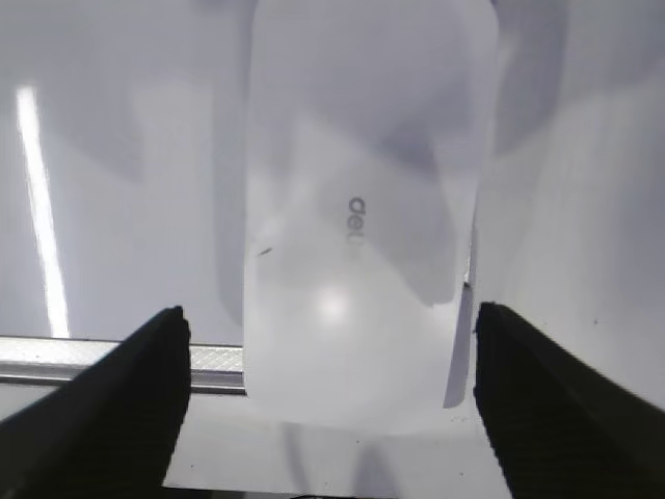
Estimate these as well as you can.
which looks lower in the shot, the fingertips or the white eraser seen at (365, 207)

the fingertips

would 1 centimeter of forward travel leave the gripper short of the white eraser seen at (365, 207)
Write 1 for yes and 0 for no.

1

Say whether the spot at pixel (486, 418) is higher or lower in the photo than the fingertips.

lower

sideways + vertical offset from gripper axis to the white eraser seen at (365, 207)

right 1.0 cm, up 2.3 cm

